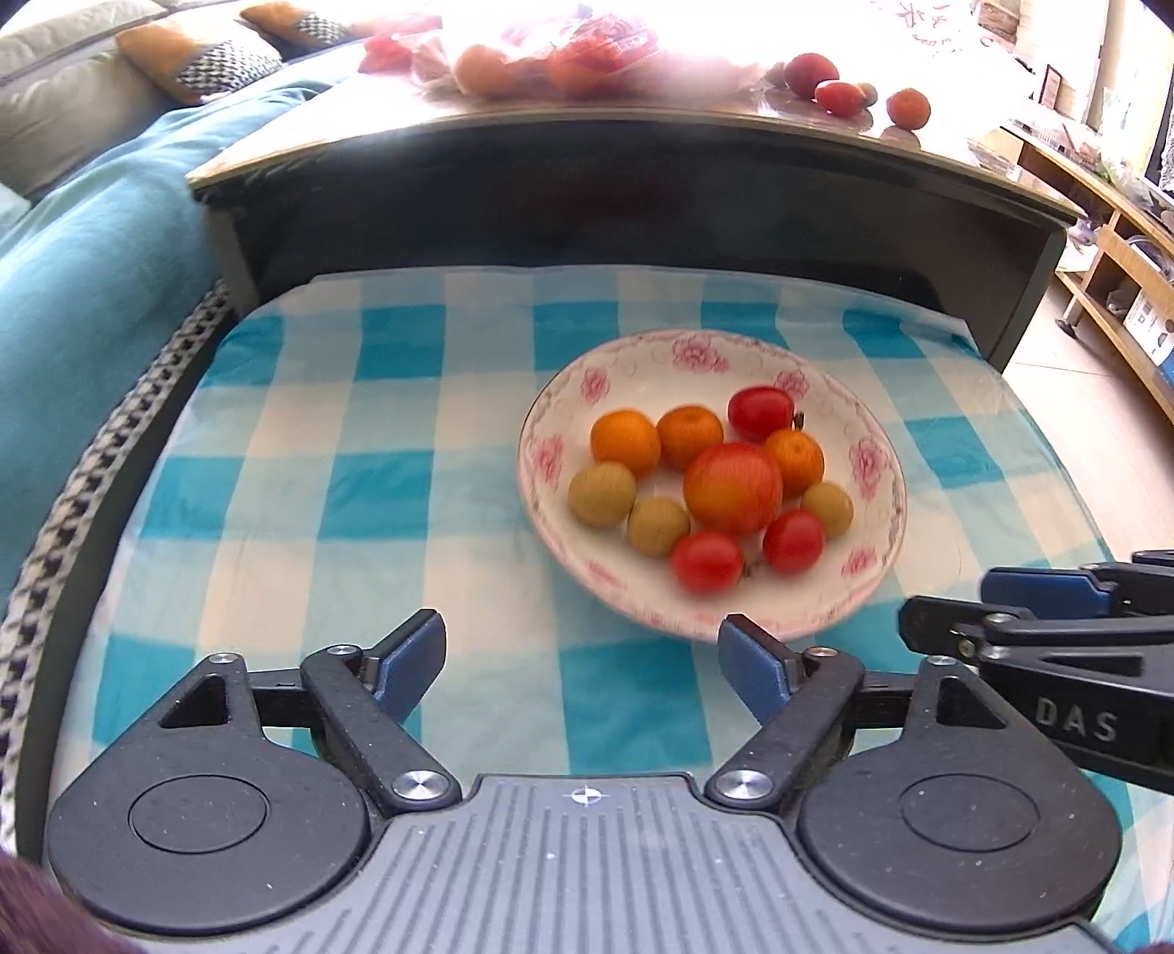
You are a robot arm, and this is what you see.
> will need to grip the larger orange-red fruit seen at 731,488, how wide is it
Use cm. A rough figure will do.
Around 4 cm.
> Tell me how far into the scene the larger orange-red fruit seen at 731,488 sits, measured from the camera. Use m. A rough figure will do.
Around 0.22 m.
